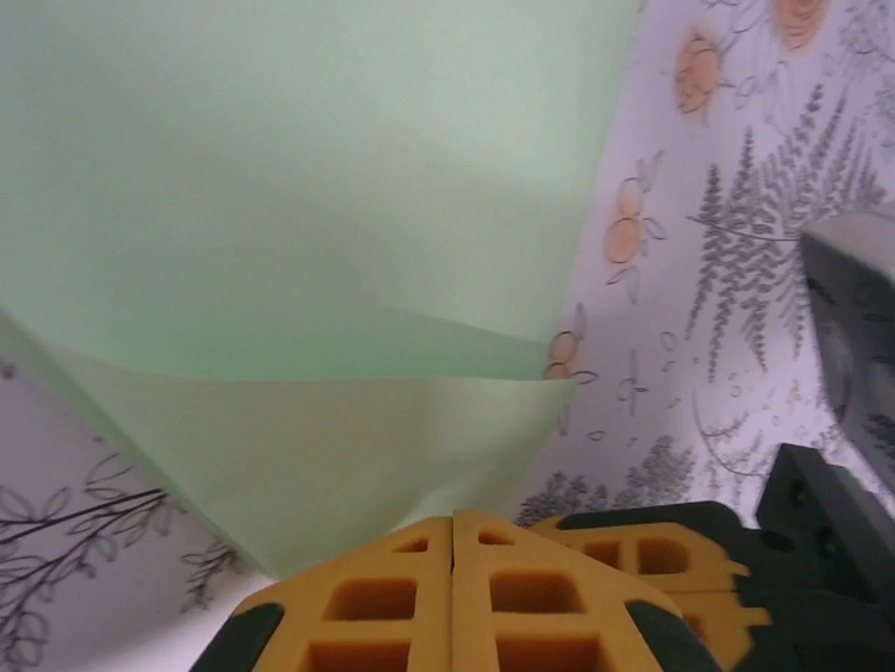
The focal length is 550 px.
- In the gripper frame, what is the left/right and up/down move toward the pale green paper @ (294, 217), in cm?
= left 2.3; up 5.3
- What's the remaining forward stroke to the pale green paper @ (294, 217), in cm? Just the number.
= 1.0
